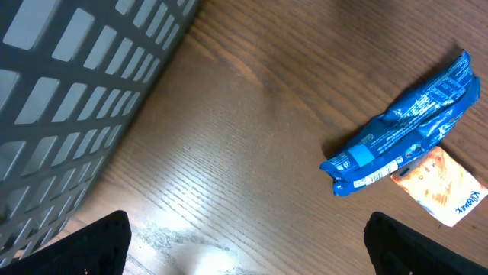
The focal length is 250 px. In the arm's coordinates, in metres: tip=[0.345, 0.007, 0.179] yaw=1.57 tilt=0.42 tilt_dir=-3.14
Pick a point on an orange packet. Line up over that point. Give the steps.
Orange packet: at (444, 188)
Where the gripper would land: (245, 160)
Error right in the image ≈ 0.202 m
Error up in the image ≈ -0.021 m
Image right, in the arm's axes = (cos(yaw), sin(yaw)) = (cos(1.57), sin(1.57)) = (0.001, 1.000)
Image up, in the arm's axes = (-sin(yaw), cos(yaw)) = (-1.000, 0.001)
Move = error right · image right + error up · image up = 0.202 · (0.001, 1.000) + (-0.021) · (-1.000, 0.001) = (0.021, 0.202) m
Goal = tip + move = (0.345, 0.007) + (0.021, 0.202) = (0.366, 0.209) m
Distance to move = √(0.021² + 0.202²) = 0.203 m
Lined up to begin with (within 0.02 m)? 0.203 ≥ 0.02, so no
